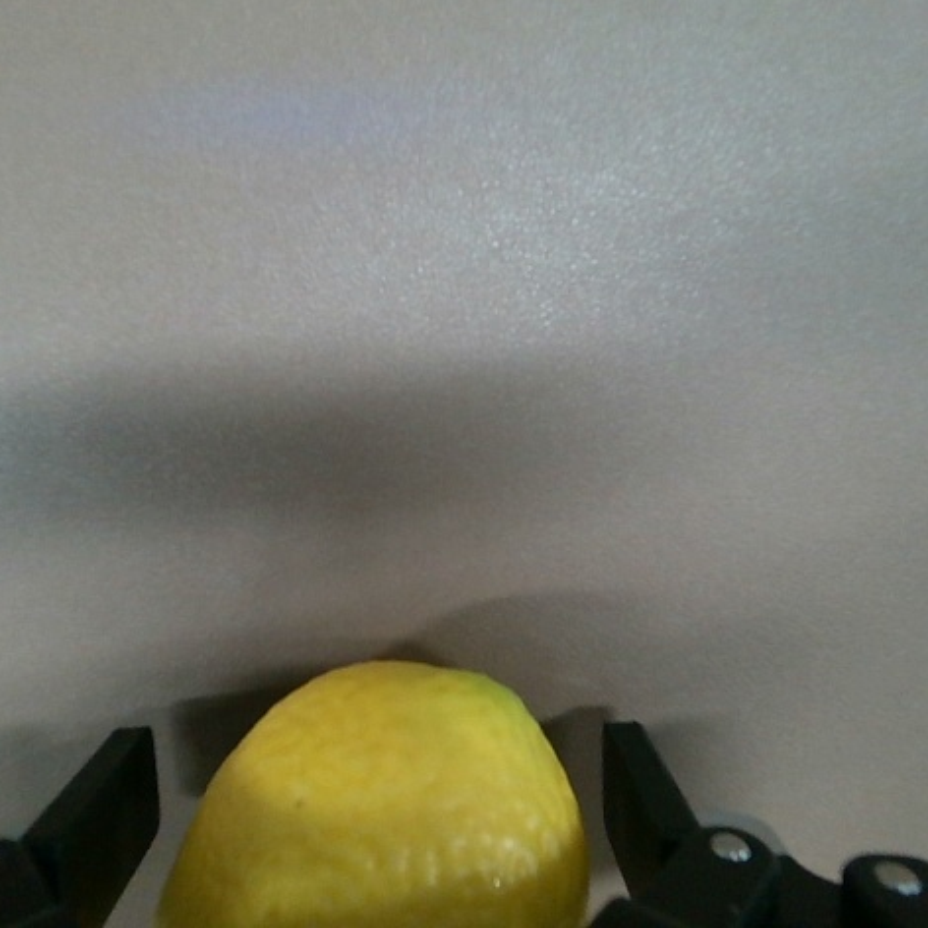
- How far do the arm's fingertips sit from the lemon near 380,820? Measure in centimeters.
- Approximately 5.8 centimeters.
